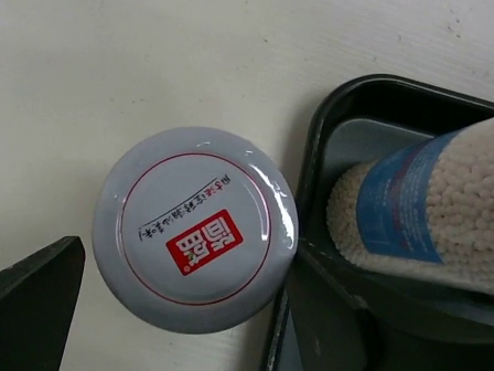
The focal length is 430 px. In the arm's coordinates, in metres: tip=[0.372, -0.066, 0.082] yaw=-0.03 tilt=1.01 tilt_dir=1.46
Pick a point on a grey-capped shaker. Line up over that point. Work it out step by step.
Grey-capped shaker: pixel (193, 222)
Where the gripper would land: (181, 247)
Offset right in the picture: about 0.001 m
Offset up in the picture: about 0.007 m
Picture right, in the arm's axes = (cos(yaw), sin(yaw)) = (cos(-0.03), sin(-0.03)) = (1.000, -0.030)
Picture up, in the arm's axes = (-sin(yaw), cos(yaw)) = (0.030, 1.000)
Move = offset right * picture right + offset up * picture up = 0.001 * (1.000, -0.030) + 0.007 * (0.030, 1.000) = (0.001, 0.007) m
Target = tip + move = (0.372, -0.066) + (0.001, 0.007) = (0.373, -0.059) m
Distance to move = sqrt(0.001^2 + 0.007^2) = 0.007 m
Lined up before moving (within 0.02 m)? 0.007 < 0.02, so yes
